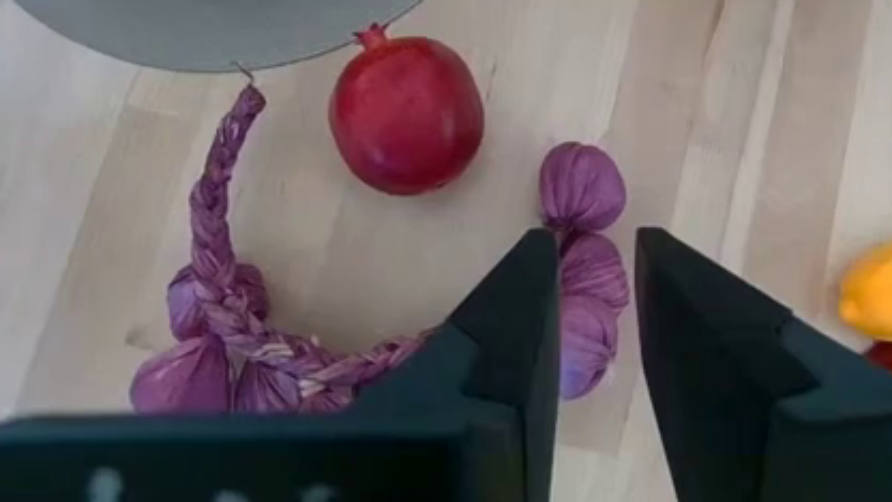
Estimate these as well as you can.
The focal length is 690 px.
<question>Going by the photo, to move the purple braid to where the pomegranate is, would you go right or left?</question>
<answer>right</answer>
<question>Considering only width, is the pomegranate narrow enough to pass between fingers opened to 4.9 cm?</question>
<answer>No</answer>
<question>Toward the pomegranate in the image: is the purple braid moved up or down?</question>
<answer>up</answer>
